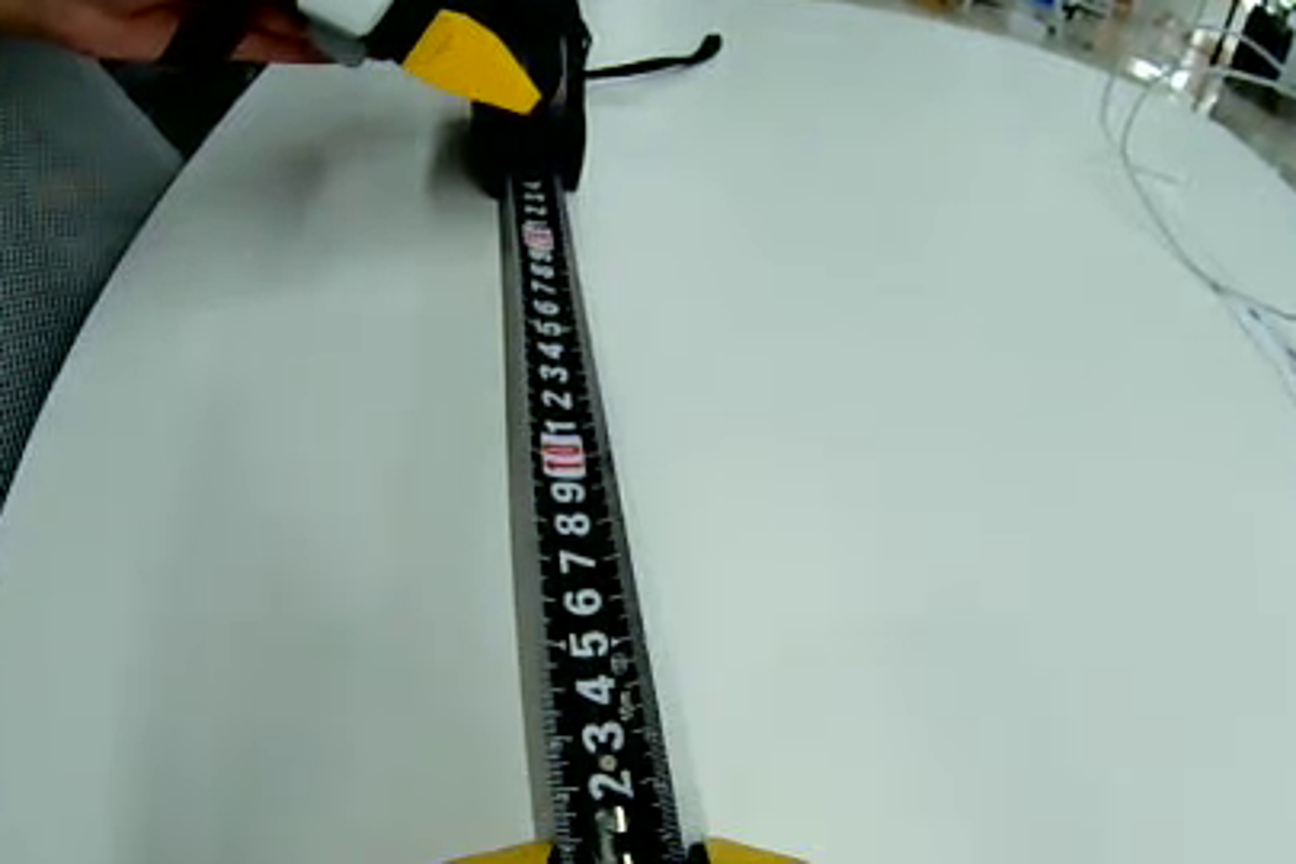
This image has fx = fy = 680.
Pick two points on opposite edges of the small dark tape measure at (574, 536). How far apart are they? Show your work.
Actual span ≈ 2.3 cm
Edges: (525, 546), (623, 527)
Span in the image = √((623 - 525)² + (546 - 527)²) = 100 px
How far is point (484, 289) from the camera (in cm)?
21.9
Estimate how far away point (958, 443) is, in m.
0.19
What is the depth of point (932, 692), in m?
0.15
